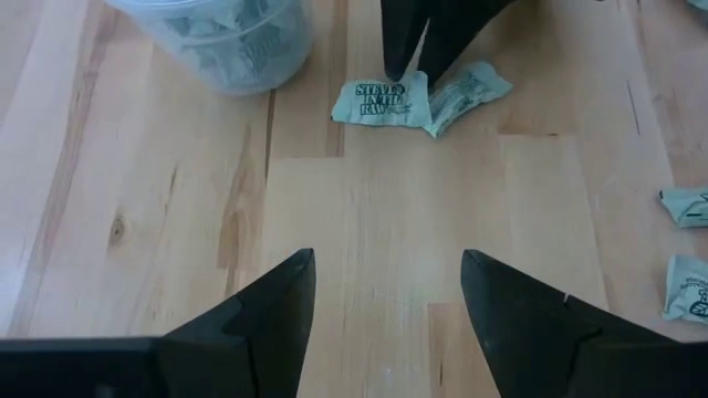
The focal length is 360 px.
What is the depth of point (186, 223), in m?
0.199
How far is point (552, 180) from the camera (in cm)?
19.3
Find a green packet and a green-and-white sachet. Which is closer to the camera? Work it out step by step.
Green packet: pixel (684, 202), depth ~ 18.1 cm
Green-and-white sachet: pixel (478, 86), depth ~ 21.1 cm
Depths: 18.1 < 21.1
Closer to the camera: green packet
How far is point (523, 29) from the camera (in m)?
0.224
